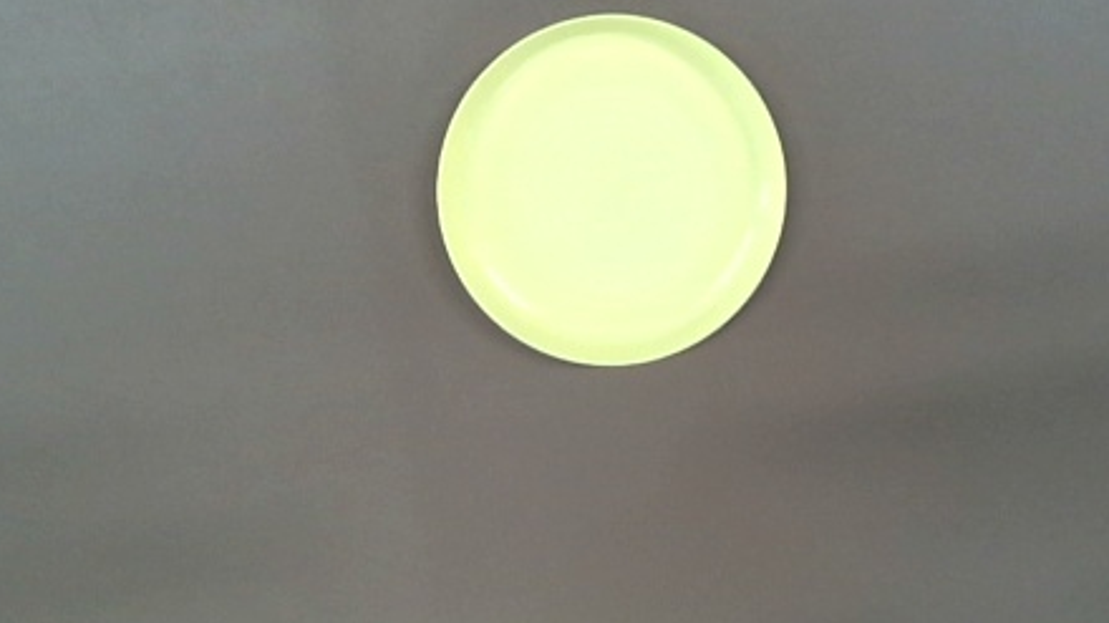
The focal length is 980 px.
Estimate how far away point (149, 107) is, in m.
0.51
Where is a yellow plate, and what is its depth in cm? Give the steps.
Pixel: (608, 165)
Edges: (437, 190), (785, 190)
Apparent size = 785 - 437 = 348 px
Physical size ~ 18.5 cm
Depth = focal length * physical size / apparent size = 980 * 18.5 / 348 = 52.1 cm
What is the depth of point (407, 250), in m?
0.54
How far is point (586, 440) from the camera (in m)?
0.56
